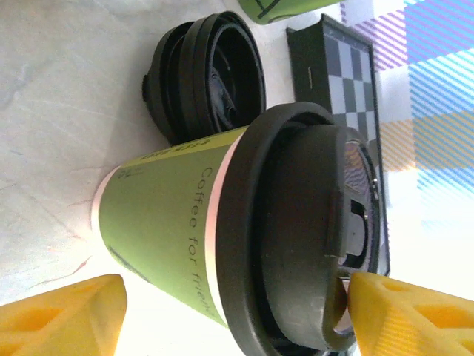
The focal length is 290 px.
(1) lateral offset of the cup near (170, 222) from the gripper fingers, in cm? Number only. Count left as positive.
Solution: 2.0
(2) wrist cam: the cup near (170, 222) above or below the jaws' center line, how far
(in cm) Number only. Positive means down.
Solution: -2.0
